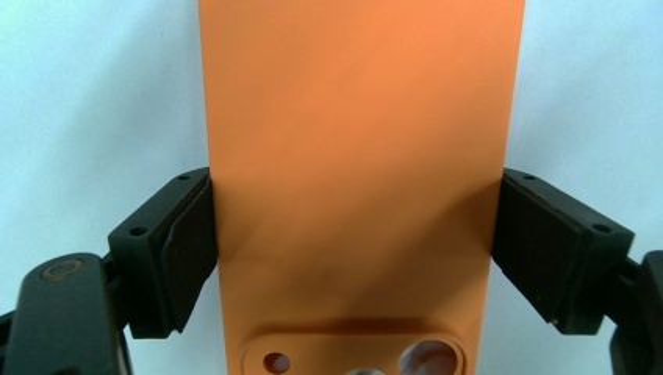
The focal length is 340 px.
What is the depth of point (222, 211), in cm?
8.4
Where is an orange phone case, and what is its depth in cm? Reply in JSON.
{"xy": [360, 88], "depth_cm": 7.6}
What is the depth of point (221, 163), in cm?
8.0
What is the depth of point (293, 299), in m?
0.09
